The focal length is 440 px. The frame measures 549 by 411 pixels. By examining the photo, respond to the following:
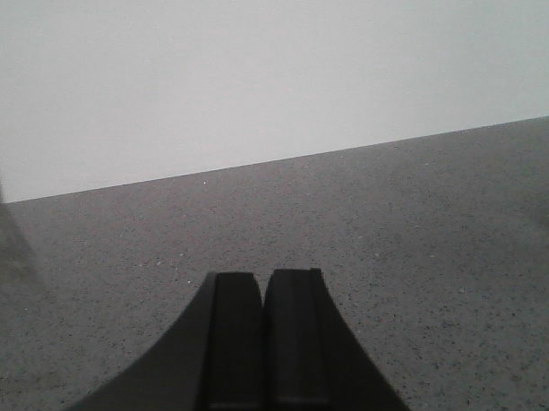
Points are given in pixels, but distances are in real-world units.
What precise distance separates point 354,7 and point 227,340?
0.595 m

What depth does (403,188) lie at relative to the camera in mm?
500

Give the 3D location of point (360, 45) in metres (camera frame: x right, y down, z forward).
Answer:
(0.119, -0.222, 0.612)

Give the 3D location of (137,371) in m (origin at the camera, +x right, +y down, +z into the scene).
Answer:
(-0.023, 0.028, 0.075)

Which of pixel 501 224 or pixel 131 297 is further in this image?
pixel 501 224

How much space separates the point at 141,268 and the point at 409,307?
23.6 centimetres

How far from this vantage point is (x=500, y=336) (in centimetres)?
26.8

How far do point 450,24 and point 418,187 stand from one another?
271mm

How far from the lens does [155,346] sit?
0.274 feet

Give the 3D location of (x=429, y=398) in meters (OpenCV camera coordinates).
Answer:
(0.078, 0.098, 0.233)

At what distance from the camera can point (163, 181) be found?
0.645m

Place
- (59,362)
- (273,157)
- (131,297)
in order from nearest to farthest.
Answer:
(59,362), (131,297), (273,157)

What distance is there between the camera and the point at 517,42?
0.629 meters

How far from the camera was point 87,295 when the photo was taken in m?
0.373

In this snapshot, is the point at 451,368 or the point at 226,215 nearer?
the point at 451,368

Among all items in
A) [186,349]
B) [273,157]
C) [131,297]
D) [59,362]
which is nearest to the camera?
[186,349]

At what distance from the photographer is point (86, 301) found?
0.365m

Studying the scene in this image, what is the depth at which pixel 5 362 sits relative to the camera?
30.6 cm

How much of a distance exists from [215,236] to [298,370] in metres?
0.374

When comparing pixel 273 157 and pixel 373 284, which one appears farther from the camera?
pixel 273 157

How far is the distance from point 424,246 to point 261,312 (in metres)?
0.305

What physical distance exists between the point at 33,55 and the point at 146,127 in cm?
17.2

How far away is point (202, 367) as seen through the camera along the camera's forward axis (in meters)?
0.074
